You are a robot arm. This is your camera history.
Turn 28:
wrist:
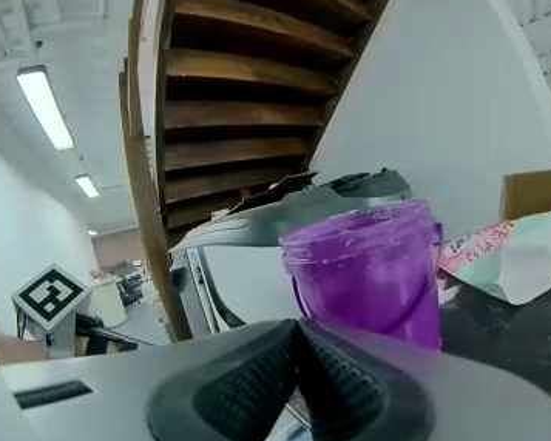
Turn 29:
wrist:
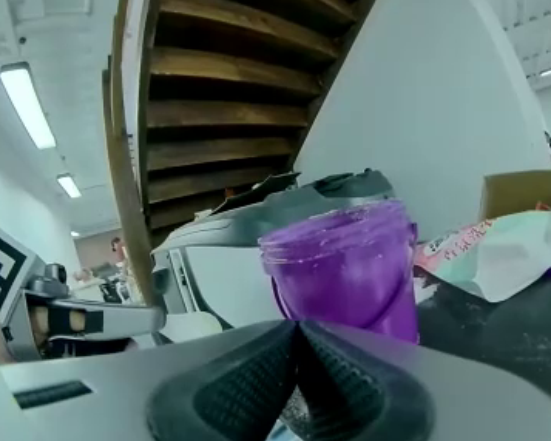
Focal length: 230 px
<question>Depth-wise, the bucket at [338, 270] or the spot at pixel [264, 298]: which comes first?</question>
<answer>the bucket at [338, 270]</answer>
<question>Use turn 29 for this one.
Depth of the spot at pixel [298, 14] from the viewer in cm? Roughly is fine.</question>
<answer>106 cm</answer>
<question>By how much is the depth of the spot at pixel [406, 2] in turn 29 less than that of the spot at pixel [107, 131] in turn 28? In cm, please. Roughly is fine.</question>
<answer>134 cm</answer>
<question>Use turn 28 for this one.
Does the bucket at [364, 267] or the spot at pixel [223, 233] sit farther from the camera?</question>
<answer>the spot at pixel [223, 233]</answer>
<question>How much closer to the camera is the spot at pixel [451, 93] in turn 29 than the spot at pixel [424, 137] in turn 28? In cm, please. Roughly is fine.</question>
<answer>21 cm</answer>
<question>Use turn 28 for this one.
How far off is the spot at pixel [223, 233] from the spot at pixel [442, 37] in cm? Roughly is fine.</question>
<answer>154 cm</answer>
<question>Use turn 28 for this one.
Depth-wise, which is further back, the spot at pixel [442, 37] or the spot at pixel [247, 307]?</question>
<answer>the spot at pixel [442, 37]</answer>
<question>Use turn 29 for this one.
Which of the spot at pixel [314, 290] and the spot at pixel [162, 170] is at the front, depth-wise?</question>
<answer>the spot at pixel [314, 290]</answer>
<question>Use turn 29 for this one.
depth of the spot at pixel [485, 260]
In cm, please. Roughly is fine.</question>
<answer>22 cm</answer>
